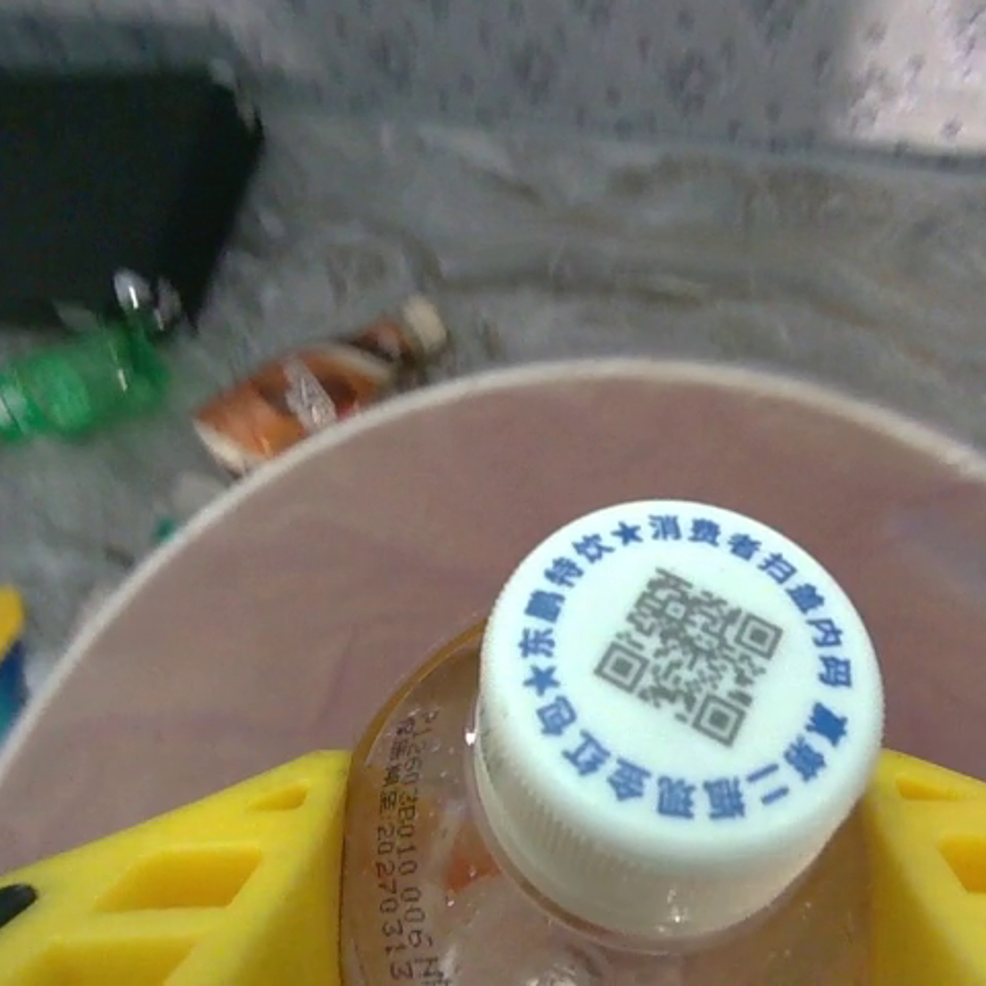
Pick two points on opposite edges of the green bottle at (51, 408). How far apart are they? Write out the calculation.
Real span ≈ 6.0 cm
Edges: (29, 353), (64, 439)
Apparent span = sqrt((64 - 29)^2 + (439 - 353)^2) = 93 px
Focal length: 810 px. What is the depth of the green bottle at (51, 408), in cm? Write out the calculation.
Depth = focal length * real span / apparent span = 810 * 6.0 / 93 = 52.3 cm
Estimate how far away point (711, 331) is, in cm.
51.2
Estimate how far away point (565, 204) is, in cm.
57.0
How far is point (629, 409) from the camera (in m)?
0.178
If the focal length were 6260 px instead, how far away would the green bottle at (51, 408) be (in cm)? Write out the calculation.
Depth = focal length * real span / apparent span = 6260 * 6.0 / 93 = 403.9 cm
